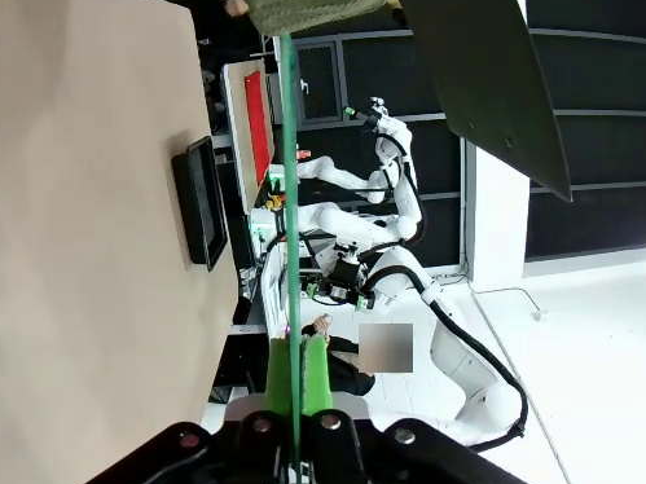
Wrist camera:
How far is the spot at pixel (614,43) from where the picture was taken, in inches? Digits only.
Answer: 162.6
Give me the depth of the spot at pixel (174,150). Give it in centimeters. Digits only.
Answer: 64.2
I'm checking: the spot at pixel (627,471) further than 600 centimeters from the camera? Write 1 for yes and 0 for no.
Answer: 0
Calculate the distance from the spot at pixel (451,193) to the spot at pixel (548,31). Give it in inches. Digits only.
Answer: 80.9
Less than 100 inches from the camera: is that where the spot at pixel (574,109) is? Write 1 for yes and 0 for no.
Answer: 0
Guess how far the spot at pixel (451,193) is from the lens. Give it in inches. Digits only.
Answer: 194.3
